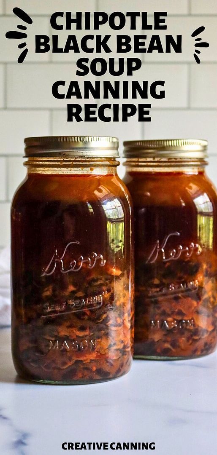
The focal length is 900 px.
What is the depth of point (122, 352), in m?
0.881
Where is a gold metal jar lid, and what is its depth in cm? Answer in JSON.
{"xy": [72, 146], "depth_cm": 84.4}
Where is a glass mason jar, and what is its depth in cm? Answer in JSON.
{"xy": [71, 263], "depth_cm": 84.2}
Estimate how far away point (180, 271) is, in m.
0.931
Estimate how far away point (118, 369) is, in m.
0.882
